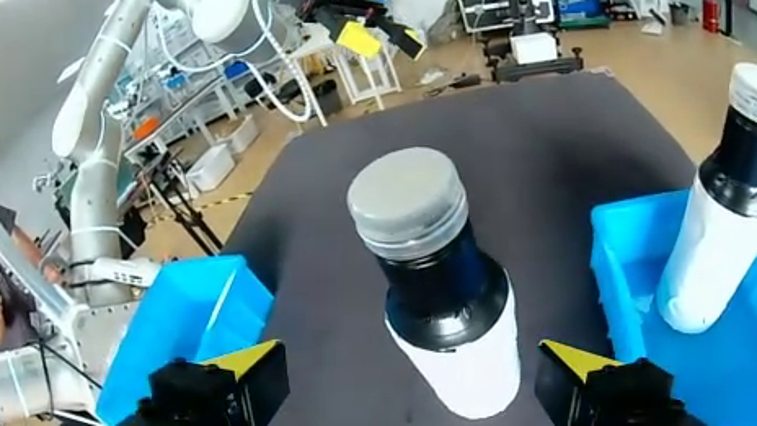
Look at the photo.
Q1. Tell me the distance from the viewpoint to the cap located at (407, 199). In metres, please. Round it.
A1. About 0.11 metres.

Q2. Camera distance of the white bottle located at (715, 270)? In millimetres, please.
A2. Roughly 162 millimetres.

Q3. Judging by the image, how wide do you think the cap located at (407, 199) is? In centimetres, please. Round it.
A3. About 4 centimetres, judging by the image.

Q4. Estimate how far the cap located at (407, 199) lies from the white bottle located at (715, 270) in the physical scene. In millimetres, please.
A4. Somewhere around 200 millimetres.

